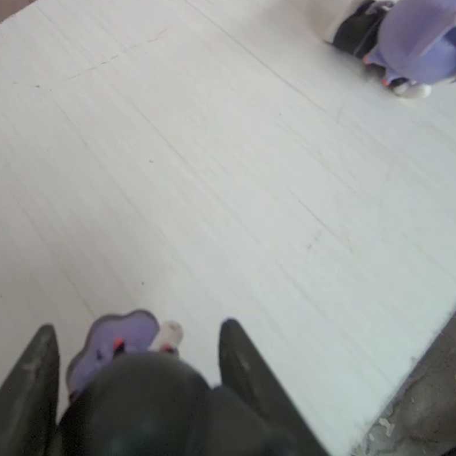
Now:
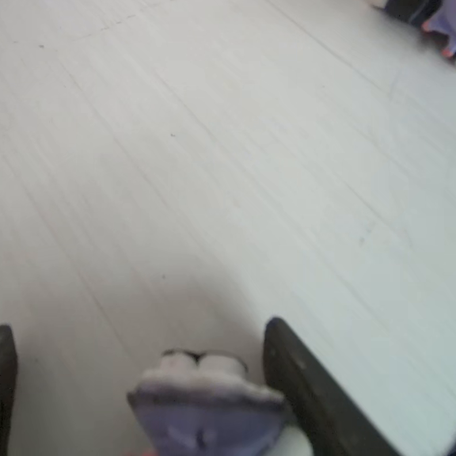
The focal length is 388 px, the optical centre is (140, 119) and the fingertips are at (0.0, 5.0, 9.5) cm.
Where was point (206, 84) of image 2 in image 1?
[180, 115]
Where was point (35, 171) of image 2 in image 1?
[34, 196]
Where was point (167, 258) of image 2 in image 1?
[146, 268]
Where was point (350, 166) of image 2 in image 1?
[301, 183]
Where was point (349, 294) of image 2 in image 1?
[297, 293]
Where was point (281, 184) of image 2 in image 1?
[242, 201]
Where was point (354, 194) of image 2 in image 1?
[304, 207]
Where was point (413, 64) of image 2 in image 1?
[358, 92]
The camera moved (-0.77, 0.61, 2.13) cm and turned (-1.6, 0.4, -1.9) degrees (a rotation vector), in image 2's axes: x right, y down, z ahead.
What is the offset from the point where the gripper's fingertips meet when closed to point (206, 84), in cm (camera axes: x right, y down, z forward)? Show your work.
Same point in image 1: (180, 115)
Lens distortion: small
Corrected for the turn = (180, 115) rotated by (1.6, -0.4, 1.9) degrees = (178, 105)
Shift in x = 178 − 206 = -28 px
Pixels from centre = 178 − 140 = 38 px
Depth = (focal length × move right − pixels from centre × move ahead) / shift = (388 × (-0.77) − 38 × 2.13) / (-28) = (-298.76 − 80.94) / (-28) = -379.7 / (-28) = 13.6 cm
Right of the camera = (x − centre x) × depth / focal length = (206 − 140) × 13.6 / 388 = 2.3 cm
Down from the camera = (y − centre y) × depth / focal length = (84 − 119) × 13.6 / 388 = -1.2 cm
From the fingertips = (right, down, depth) − fingertips = (2.3, -1.2, 13.6) − (0.0, 5.0, 9.5) = (2.3, -6.2, 4.1) cm
Between the fingers? no
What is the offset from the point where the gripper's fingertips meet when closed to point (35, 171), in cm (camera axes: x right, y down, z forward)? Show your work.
Same point in image 1: (34, 196)
Lens distortion: small, but non-square pixels can throw off triangulation
Depth by eye ≈ 11.8 cm
Right of the camera = (x − centre x) × depth / focal length = (35 − 140) × 11.8 / 388 = -3.2 cm
Down from the camera = (y − centre y) × depth / focal length = (171 − 119) × 11.8 / 388 = 1.6 cm
From the fingertips = (right, down, depth) − fingertips = (-3.2, 1.6, 11.8) − (0.0, 5.0, 9.5) = (-3.2, -3.4, 2.3) cm
Between the fingers? no
